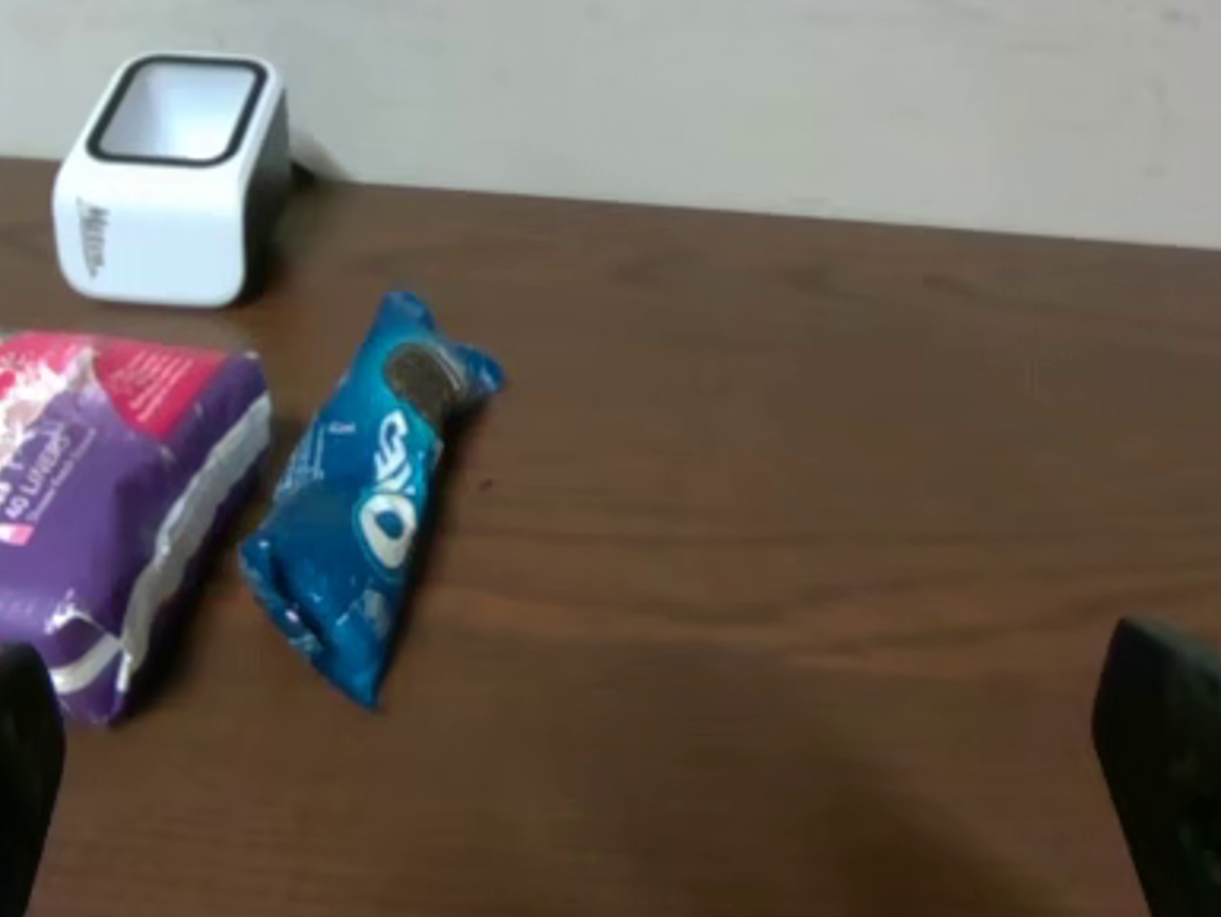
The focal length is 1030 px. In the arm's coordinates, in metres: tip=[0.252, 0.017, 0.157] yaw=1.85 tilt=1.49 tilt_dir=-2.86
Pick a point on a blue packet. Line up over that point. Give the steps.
Blue packet: pixel (331, 550)
Spot straight below the gripper: below the picture
Gap right in the picture ~ -0.063 m
Gap up in the picture ~ 0.167 m
Picture right, in the arm's axes = (cos(yaw), sin(yaw)) = (cos(1.85), sin(1.85)) = (-0.276, 0.961)
Picture up, in the arm's axes = (-sin(yaw), cos(yaw)) = (-0.961, -0.276)
Move = gap right * picture right + gap up * picture up = -0.063 * (-0.276, 0.961) + 0.167 * (-0.961, -0.276) = (-0.143, -0.107) m
Target = tip + move = (0.252, 0.017) + (-0.143, -0.107) = (0.109, -0.090) m
Length of the move = sqrt((-0.143)**2 + (-0.107)**2) = 0.179 m
Lined up before moving (within 0.02 m)? 0.179 >= 0.02, so no
